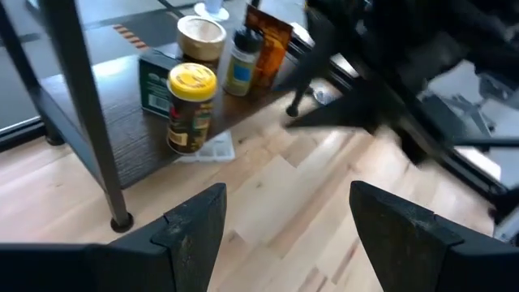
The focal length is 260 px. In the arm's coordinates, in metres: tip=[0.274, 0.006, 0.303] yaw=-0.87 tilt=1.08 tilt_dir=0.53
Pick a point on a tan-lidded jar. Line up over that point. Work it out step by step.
Tan-lidded jar: at (201, 36)
Going straight down, the gripper lands: below the image
Error right in the image ≈ -0.062 m
Error up in the image ≈ 0.252 m
Image right, in the arm's axes = (cos(yaw), sin(yaw)) = (cos(-0.87), sin(-0.87)) = (0.645, -0.764)
Image up, in the arm's axes = (-sin(yaw), cos(yaw)) = (0.764, 0.645)
Move = error right × image right + error up × image up = -0.062 × (0.645, -0.764) + 0.252 × (0.764, 0.645) = (0.153, 0.210) m
Goal = tip + move = (0.274, 0.006) + (0.153, 0.210) = (0.427, 0.216) m
Length of the move = √(0.153² + 0.210²) = 0.260 m
Lined up to begin with (within 0.02 m)? 0.260 ≥ 0.02, so no
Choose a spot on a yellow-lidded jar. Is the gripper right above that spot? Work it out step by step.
Yellow-lidded jar: at (190, 105)
Going straight down, the gripper lands: below the image
Error right in the image ≈ -0.055 m
Error up in the image ≈ 0.156 m
Image right, in the arm's axes = (cos(yaw), sin(yaw)) = (cos(-0.87), sin(-0.87)) = (0.645, -0.764)
Image up, in the arm's axes = (-sin(yaw), cos(yaw)) = (0.764, 0.645)
Move = error right × image right + error up × image up = -0.055 × (0.645, -0.764) + 0.156 × (0.764, 0.645) = (0.084, 0.143) m
Goal = tip + move = (0.274, 0.006) + (0.084, 0.143) = (0.358, 0.149) m
Length of the move = √(0.084² + 0.143²) = 0.166 m
Lined up (within 0.02 m)? 0.166 ≥ 0.02, so no
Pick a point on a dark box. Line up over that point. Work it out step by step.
Dark box: at (154, 81)
Going straight down, the gripper lands: below the image
Error right in the image ≈ -0.107 m
Error up in the image ≈ 0.220 m
Image right, in the arm's axes = (cos(yaw), sin(yaw)) = (cos(-0.87), sin(-0.87)) = (0.645, -0.764)
Image up, in the arm's axes = (-sin(yaw), cos(yaw)) = (0.764, 0.645)
Move = error right × image right + error up × image up = -0.107 × (0.645, -0.764) + 0.220 × (0.764, 0.645) = (0.099, 0.224) m
Goal = tip + move = (0.274, 0.006) + (0.099, 0.224) = (0.373, 0.230) m
Length of the move = √(0.099² + 0.224²) = 0.245 m
Lined up to begin with (within 0.02 m)? 0.245 ≥ 0.02, so no
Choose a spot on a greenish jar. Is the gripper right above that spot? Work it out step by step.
Greenish jar: at (242, 60)
Going straight down, the gripper lands: below the image
Error right in the image ≈ -0.004 m
Error up in the image ≈ 0.287 m
Image right, in the arm's axes = (cos(yaw), sin(yaw)) = (cos(-0.87), sin(-0.87)) = (0.645, -0.764)
Image up, in the arm's axes = (-sin(yaw), cos(yaw)) = (0.764, 0.645)
Move = error right × image right + error up × image up = -0.004 × (0.645, -0.764) + 0.287 × (0.764, 0.645) = (0.217, 0.188) m
Goal = tip + move = (0.274, 0.006) + (0.217, 0.188) = (0.491, 0.194) m
Length of the move = √(0.217² + 0.188²) = 0.287 m
Lined up (within 0.02 m)? 0.287 ≥ 0.02, so no
